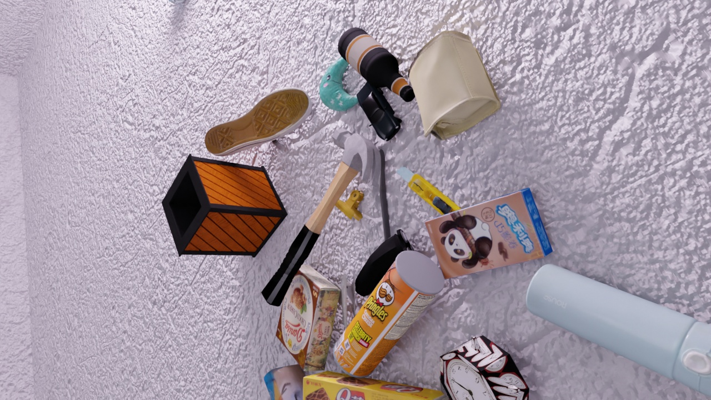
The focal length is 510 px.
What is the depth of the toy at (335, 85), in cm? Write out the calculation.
Edge pixels: (340, 57), (340, 111)
True span across the view ~ 9.8 cm
Span in the image = 111 - 57 = 54 px
Depth = focal length * true span / span in the image = 510 * 9.8 / 54 = 92.6 cm
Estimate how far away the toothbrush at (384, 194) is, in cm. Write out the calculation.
Edge pixels: (380, 149), (387, 239)
True span across the view ~ 14.8 cm
Span in the image = sqrt((387 - 380)**2 + (239 - 149)**2) = 90 px
Depth = focal length * true span / span in the image = 510 * 14.8 / 90 = 83.9 cm
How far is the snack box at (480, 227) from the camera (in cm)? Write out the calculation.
Edge pixels: (436, 254), (542, 220)
True span across the view ~ 14.8 cm
Span in the image = sqrt((542 - 436)**2 + (254 - 220)**2) = 111 px
Depth = focal length * true span / span in the image = 510 * 14.8 / 111 = 68.0 cm
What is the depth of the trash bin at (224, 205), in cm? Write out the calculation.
Edge pixels: (162, 205), (283, 205)
True span across the view ~ 24.4 cm
Span in the image = 283 - 162 = 121 px
Depth = focal length * true span / span in the image = 510 * 24.4 / 121 = 102.8 cm
